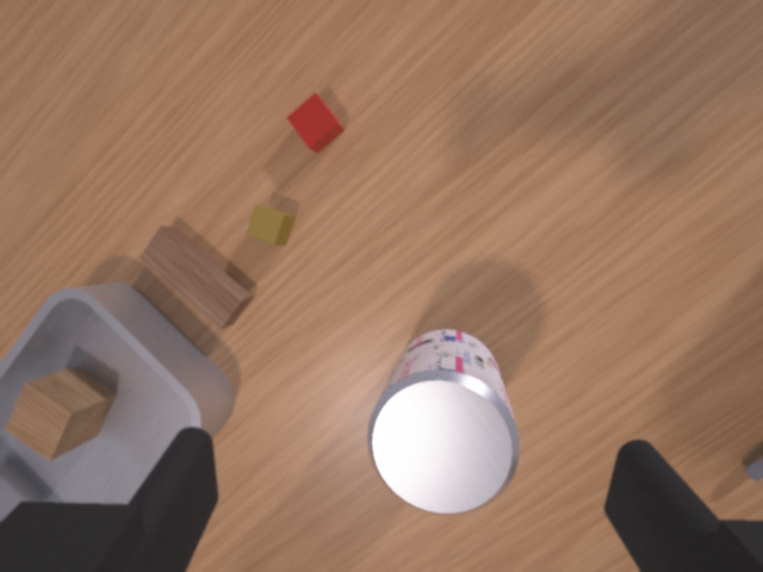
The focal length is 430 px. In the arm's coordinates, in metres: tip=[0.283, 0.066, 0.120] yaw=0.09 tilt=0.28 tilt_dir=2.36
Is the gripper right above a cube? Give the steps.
Cube: pixel (271, 225)
Where the gripper would land: (444, 317)
Error right in the picture ~ -0.123 m
Error up in the picture ~ 0.061 m
Picture right, in the arm's axes = (cos(yaw), sin(yaw)) = (cos(0.09), sin(0.09)) = (0.996, 0.090)
Picture up, in the arm's axes = (-sin(yaw), cos(yaw)) = (-0.090, 0.996)
Move = error right * picture right + error up * picture up = -0.123 * (0.996, 0.090) + 0.061 * (-0.090, 0.996) = (-0.128, 0.050) m
Target = tip + move = (0.283, 0.066) + (-0.128, 0.050) = (0.155, 0.116) m
Distance to move = sqrt((-0.128)**2 + 0.050**2) = 0.137 m
Lined up (within 0.02 m)? 0.137 >= 0.02, so no
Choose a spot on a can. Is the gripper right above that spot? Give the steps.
Can: pixel (445, 427)
Where the gripper would land: (444, 317)
Error right in the picture ~ 0.006 m
Error up in the picture ~ -0.035 m
Picture right, in the arm's axes = (cos(yaw), sin(yaw)) = (cos(0.09), sin(0.09)) = (0.996, 0.090)
Picture up, in the arm's axes = (-sin(yaw), cos(yaw)) = (-0.090, 0.996)
Move = error right * picture right + error up * picture up = 0.006 * (0.996, 0.090) + (-0.035) * (-0.090, 0.996) = (0.009, -0.034) m
Target = tip + move = (0.283, 0.066) + (0.009, -0.034) = (0.292, 0.032) m
Distance to move = sqrt(0.009**2 + (-0.034)**2) = 0.035 m
Lined up (within 0.02 m)? 0.035 >= 0.02, so no
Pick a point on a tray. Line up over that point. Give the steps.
Tray: pixel (123, 372)
Where the gripper would land: (444, 317)
Error right in the picture ~ -0.262 m
Error up in the picture ~ -0.062 m
Picture right, in the arm's axes = (cos(yaw), sin(yaw)) = (cos(0.09), sin(0.09)) = (0.996, 0.090)
Picture up, in the arm's axes = (-sin(yaw), cos(yaw)) = (-0.090, 0.996)
Move = error right * picture right + error up * picture up = -0.262 * (0.996, 0.090) + (-0.062) * (-0.090, 0.996) = (-0.255, -0.085) m
Target = tip + move = (0.283, 0.066) + (-0.255, -0.085) = (0.028, -0.019) m
Distance to move = sqrt((-0.255)**2 + (-0.085)**2) = 0.269 m
Lined up before moving (within 0.02 m)? 0.269 >= 0.02, so no
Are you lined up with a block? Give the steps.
Block: pixel (315, 123)
Where the gripper would land: (444, 317)
Error right in the picture ~ -0.093 m
Error up in the picture ~ 0.132 m
Picture right, in the arm's axes = (cos(yaw), sin(yaw)) = (cos(0.09), sin(0.09)) = (0.996, 0.090)
Picture up, in the arm's axes = (-sin(yaw), cos(yaw)) = (-0.090, 0.996)
Move = error right * picture right + error up * picture up = -0.093 * (0.996, 0.090) + 0.132 * (-0.090, 0.996) = (-0.105, 0.123) m
Target = tip + move = (0.283, 0.066) + (-0.105, 0.123) = (0.178, 0.189) m
Distance to move = sqrt((-0.105)**2 + 0.123**2) = 0.162 m
Lined up (within 0.02 m)? 0.162 >= 0.02, so no
